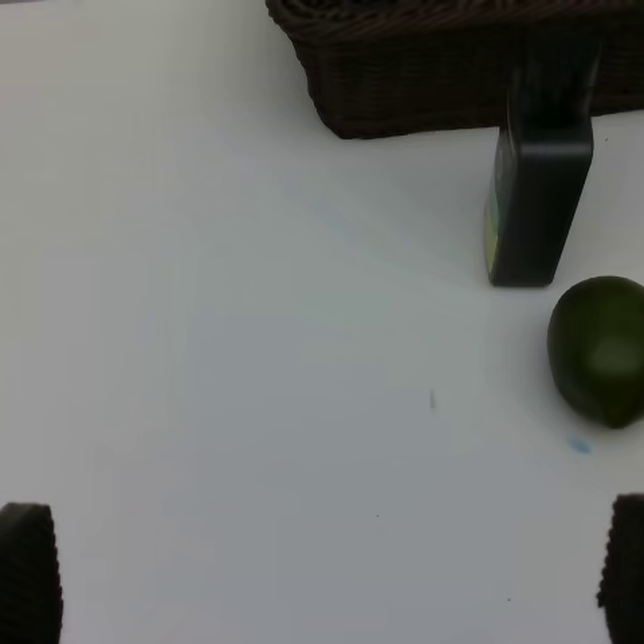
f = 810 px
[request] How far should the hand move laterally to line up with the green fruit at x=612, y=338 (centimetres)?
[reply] right: 13.6 cm
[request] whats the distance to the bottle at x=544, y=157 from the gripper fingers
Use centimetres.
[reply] approx. 28.5 cm
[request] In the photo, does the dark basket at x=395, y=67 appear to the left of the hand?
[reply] no
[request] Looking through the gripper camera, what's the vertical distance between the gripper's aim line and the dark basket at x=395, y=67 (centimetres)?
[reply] up: 3.0 cm
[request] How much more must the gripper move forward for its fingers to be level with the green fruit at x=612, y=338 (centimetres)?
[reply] approx. 23.6 cm
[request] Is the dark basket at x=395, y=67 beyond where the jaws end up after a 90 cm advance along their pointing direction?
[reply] no
